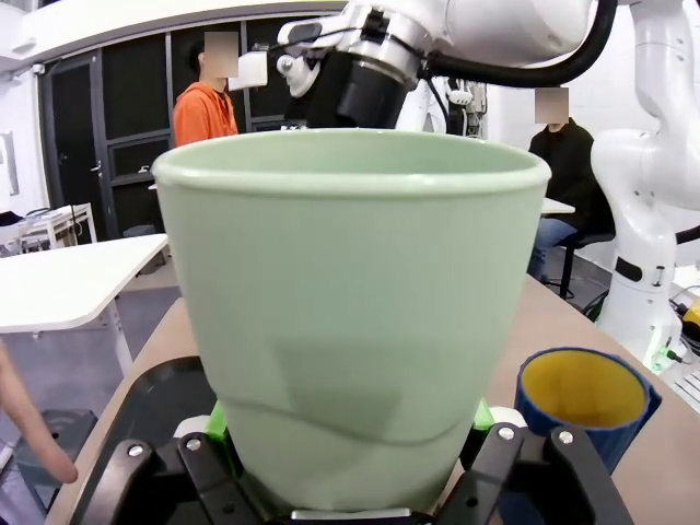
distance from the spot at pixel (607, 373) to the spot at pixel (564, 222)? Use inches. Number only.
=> 93.5
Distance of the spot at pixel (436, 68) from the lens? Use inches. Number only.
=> 11.7
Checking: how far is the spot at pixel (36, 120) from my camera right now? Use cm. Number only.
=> 348.1
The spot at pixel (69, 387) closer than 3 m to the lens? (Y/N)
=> Y
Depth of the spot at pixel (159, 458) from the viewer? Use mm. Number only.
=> 91
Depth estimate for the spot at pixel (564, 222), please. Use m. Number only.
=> 2.223
